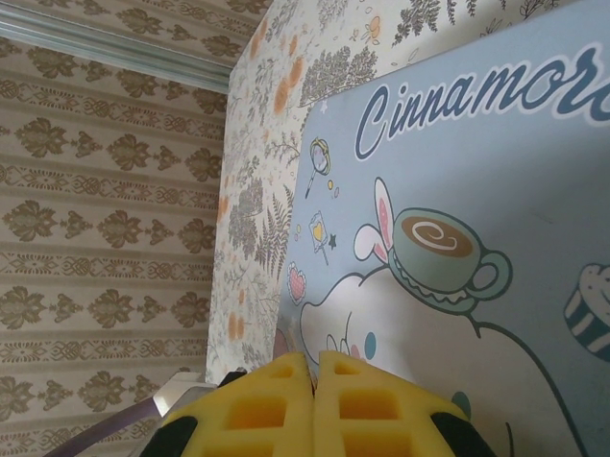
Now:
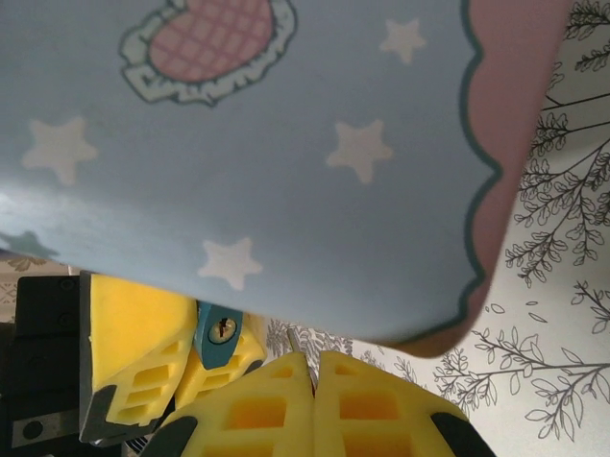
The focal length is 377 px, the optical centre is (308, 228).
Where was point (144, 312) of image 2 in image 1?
out of view
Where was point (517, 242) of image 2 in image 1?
out of view
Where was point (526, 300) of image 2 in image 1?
out of view
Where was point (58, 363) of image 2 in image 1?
out of view
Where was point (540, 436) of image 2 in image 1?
out of view
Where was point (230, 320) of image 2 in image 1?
out of view
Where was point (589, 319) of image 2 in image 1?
out of view
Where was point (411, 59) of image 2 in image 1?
out of view
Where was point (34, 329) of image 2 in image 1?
out of view
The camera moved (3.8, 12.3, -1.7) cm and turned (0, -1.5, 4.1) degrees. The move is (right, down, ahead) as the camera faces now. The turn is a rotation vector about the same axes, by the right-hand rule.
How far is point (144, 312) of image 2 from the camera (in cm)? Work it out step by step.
In image 1: out of view, so can't triangulate
Depth by eye ≈ 10.4 cm
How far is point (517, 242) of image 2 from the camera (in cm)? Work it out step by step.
In image 1: out of view, so can't triangulate
Depth by eye ≈ 12.1 cm
